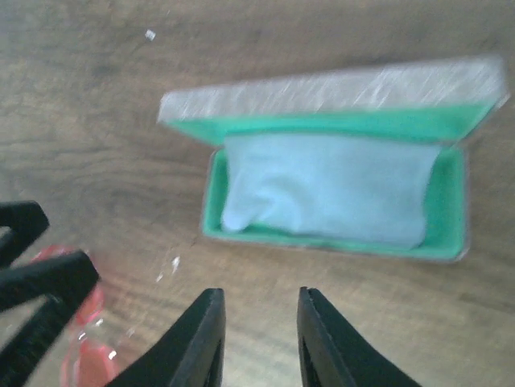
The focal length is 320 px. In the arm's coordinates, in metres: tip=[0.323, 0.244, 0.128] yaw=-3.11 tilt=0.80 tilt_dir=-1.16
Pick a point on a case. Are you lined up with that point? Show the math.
Case: at (435, 101)
Spot straight below the gripper: (326, 297)
Gap right in the image ≈ 0.060 m
Gap up in the image ≈ 0.075 m
Image right, in the arm's axes = (cos(yaw), sin(yaw)) = (cos(-3.11), sin(-3.11)) = (-1.000, -0.032)
Image up, in the arm's axes = (-sin(yaw), cos(yaw)) = (0.032, -1.000)
Move = gap right × image right + gap up × image up = 0.060 × (-1.000, -0.032) + 0.075 × (0.032, -1.000) = (-0.058, -0.077) m
Target = tip + move = (0.323, 0.244) + (-0.058, -0.077) = (0.265, 0.167) m
Length of the move = √((-0.058)² + (-0.077)²) = 0.096 m
Lined up (within 0.02 m)? 0.096 ≥ 0.02, so no
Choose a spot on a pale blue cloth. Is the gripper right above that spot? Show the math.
Pale blue cloth: at (333, 185)
Spot straight below the gripper: (326, 297)
Gap right in the image ≈ 0.010 m
Gap up in the image ≈ 0.068 m
Image right, in the arm's axes = (cos(yaw), sin(yaw)) = (cos(-3.11), sin(-3.11)) = (-1.000, -0.032)
Image up, in the arm's axes = (-sin(yaw), cos(yaw)) = (0.032, -1.000)
Move = gap right × image right + gap up × image up = 0.010 × (-1.000, -0.032) + 0.068 × (0.032, -1.000) = (-0.008, -0.068) m
Target = tip + move = (0.323, 0.244) + (-0.008, -0.068) = (0.315, 0.176) m
Length of the move = √((-0.008)² + (-0.068)²) = 0.068 m
Lined up (within 0.02 m)? 0.068 ≥ 0.02, so no
